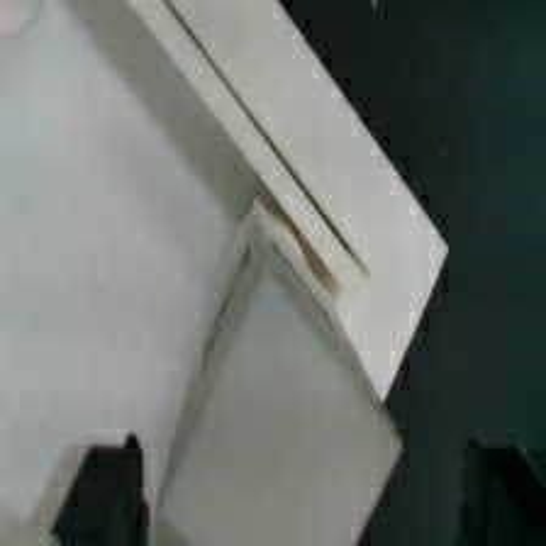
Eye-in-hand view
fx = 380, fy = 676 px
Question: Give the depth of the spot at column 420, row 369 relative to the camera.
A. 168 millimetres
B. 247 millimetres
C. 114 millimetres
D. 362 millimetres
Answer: A.

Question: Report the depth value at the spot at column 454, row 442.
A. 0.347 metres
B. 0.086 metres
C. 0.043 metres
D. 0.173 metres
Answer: D.

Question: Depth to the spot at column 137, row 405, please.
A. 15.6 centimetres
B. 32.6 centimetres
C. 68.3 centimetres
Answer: A.

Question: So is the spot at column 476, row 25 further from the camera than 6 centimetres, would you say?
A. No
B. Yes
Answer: B.

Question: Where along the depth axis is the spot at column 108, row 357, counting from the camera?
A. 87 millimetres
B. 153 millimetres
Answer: B.

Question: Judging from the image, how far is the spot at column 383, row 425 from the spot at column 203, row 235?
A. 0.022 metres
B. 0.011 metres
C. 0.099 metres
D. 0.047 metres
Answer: C.

